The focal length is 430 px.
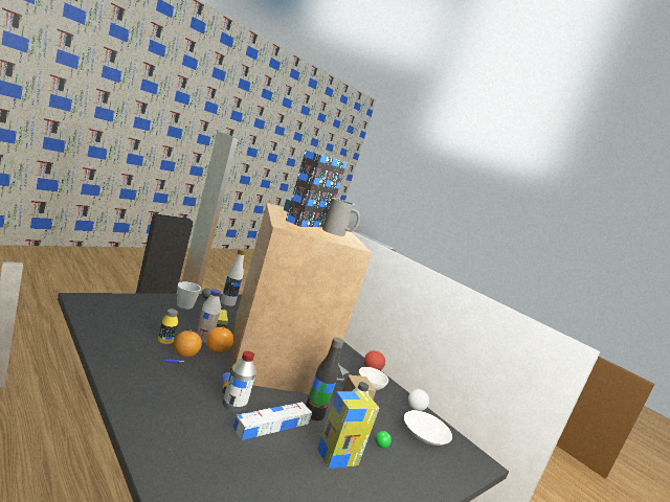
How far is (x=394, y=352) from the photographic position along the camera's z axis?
1902mm

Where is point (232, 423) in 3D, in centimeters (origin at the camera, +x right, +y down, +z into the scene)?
(-25.1, 42.4, 104.8)

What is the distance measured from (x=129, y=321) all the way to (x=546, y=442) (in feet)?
4.669

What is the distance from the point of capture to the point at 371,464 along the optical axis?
1053 millimetres

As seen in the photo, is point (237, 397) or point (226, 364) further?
point (226, 364)

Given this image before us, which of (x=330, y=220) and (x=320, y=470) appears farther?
(x=330, y=220)

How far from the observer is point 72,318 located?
4.210 ft

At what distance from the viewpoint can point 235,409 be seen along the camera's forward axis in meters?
1.091

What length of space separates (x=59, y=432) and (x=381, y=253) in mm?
1639

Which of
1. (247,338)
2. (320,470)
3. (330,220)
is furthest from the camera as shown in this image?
(330,220)

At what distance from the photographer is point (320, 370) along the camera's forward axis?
113.6 centimetres

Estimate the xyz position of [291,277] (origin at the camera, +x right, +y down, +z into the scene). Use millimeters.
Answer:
(-119, 73, 1164)

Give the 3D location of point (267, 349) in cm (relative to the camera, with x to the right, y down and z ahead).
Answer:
(-19.2, 28.1, 120.8)

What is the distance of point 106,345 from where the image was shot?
1.201 m

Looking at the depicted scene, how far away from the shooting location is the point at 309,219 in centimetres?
126.6

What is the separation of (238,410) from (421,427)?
55.2 centimetres

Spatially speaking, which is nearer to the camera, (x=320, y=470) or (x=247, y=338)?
(x=320, y=470)

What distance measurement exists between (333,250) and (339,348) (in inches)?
10.41

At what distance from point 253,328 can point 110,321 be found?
498mm

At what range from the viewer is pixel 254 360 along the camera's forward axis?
1210 mm

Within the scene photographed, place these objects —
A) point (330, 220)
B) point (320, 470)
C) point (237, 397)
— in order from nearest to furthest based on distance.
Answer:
1. point (320, 470)
2. point (237, 397)
3. point (330, 220)

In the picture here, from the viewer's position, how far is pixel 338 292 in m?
1.202

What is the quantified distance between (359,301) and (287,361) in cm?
89.1
